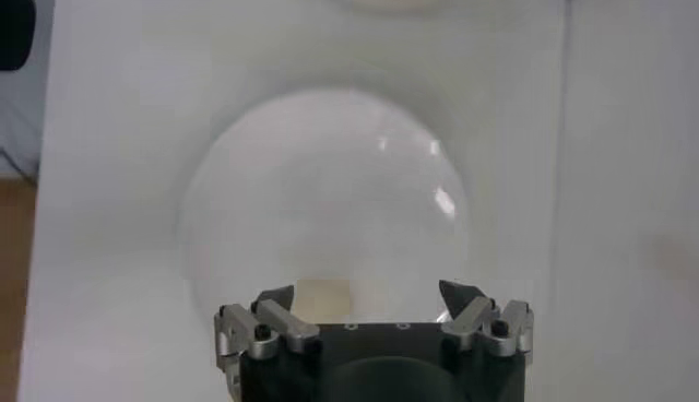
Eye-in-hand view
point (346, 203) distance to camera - 39.7 centimetres
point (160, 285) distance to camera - 34.4 centimetres
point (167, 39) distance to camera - 34.6 centimetres
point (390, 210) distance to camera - 41.1 centimetres
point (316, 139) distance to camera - 38.0 centimetres
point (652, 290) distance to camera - 54.8 centimetres
